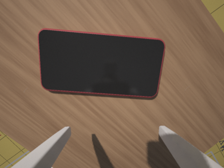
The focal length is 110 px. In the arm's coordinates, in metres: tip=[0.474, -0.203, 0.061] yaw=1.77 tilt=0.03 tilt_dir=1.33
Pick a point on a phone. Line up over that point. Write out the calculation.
Phone: pixel (99, 63)
Going straight down, the gripper lands at: (113, 113)
Error right in the image ~ -0.015 m
Error up in the image ~ 0.067 m
Image right, in the arm's axes = (cos(yaw), sin(yaw)) = (cos(1.77), sin(1.77)) = (-0.198, 0.980)
Image up, in the arm's axes = (-sin(yaw), cos(yaw)) = (-0.980, -0.198)
Move = error right * image right + error up * image up = -0.015 * (-0.198, 0.980) + 0.067 * (-0.980, -0.198) = (-0.063, -0.028) m
Goal = tip + move = (0.474, -0.203) + (-0.063, -0.028) = (0.411, -0.231) m
Length of the move = sqrt((-0.063)**2 + (-0.028)**2) = 0.069 m
Lined up already (within 0.02 m)? 0.069 >= 0.02, so no
